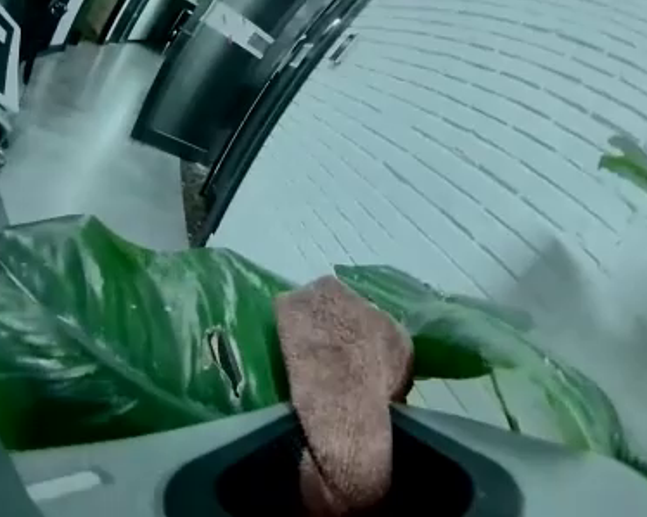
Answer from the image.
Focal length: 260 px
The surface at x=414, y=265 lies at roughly 0.579 metres from the camera.
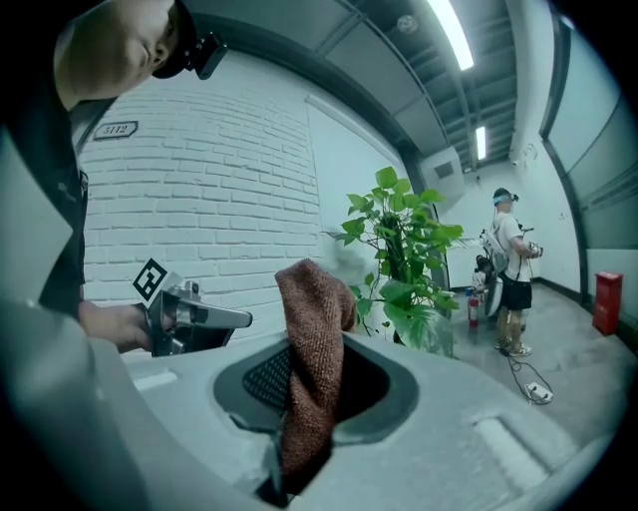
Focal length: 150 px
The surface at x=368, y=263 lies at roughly 1.077 metres from the camera.
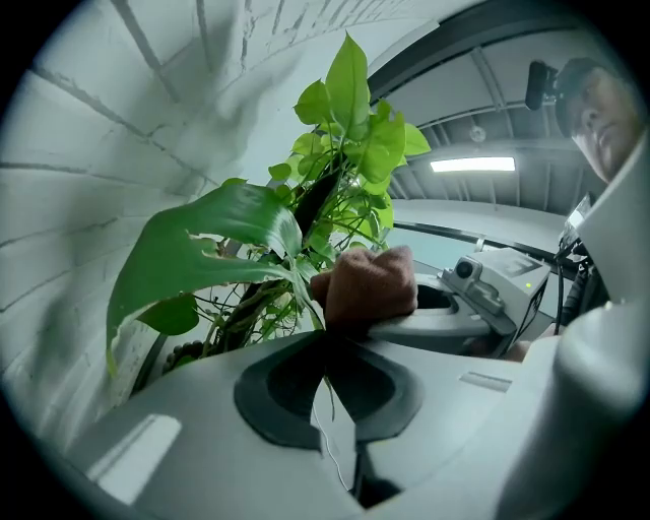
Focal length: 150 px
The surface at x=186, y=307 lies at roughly 0.312 metres from the camera.
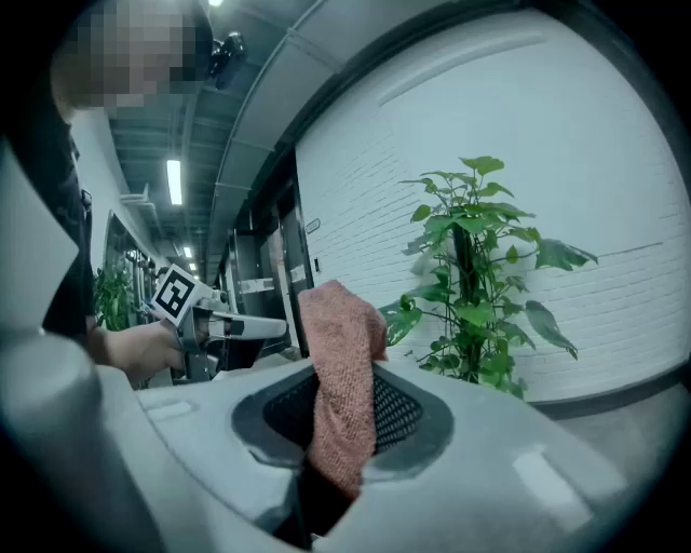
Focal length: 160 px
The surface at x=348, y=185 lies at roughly 1.370 metres from the camera.
